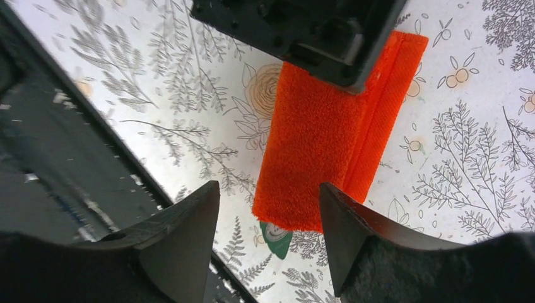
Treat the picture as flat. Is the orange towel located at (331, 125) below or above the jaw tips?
Above.
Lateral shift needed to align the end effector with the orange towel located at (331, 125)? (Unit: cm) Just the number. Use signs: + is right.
3.8
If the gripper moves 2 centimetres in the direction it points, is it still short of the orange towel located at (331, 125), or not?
Yes.
